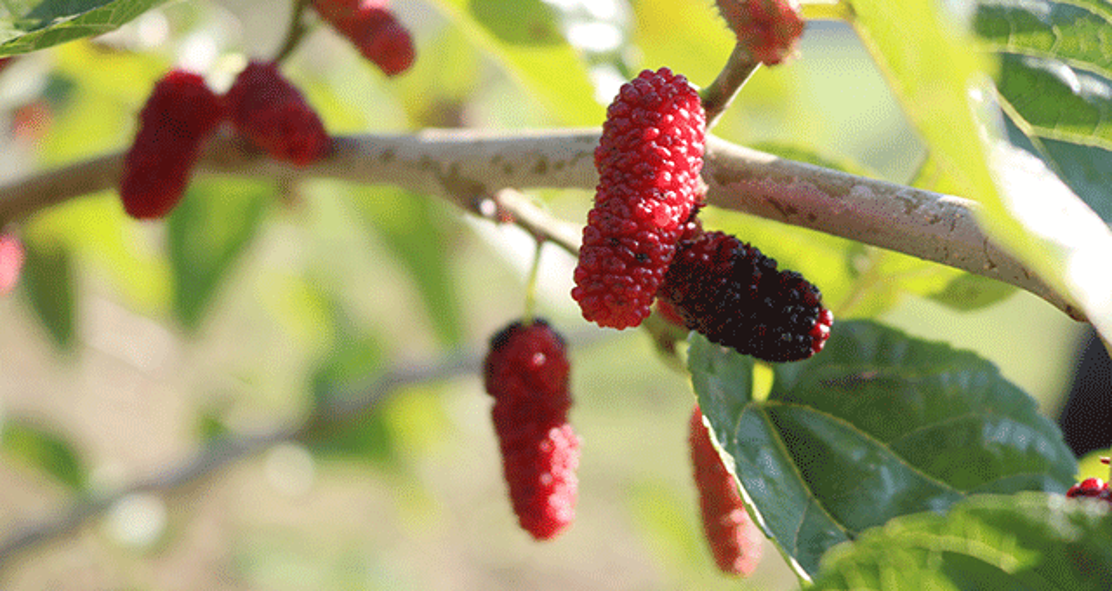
Tell me the distance from the camera to the green leaf at (873, 433). A rough figure will do. Answer in a sentence.
=> The estimated depth of the green leaf at (873, 433) from the camera is 6 inches.
Say whether point (850, 464) is located less than 4 inches from the camera that shot this.
=> No
If you measured straight from point (480, 162) to point (529, 348) with a ruler, what would you get? A rough figure will do. Answer in a sentence.
=> Going straight from point (480, 162) to point (529, 348) covers 1 inch.
How far off is point (770, 409) from whoever took this picture? A rough figure will do. Answer in a sentence.
=> Measured from the camera, point (770, 409) is 6 inches away.
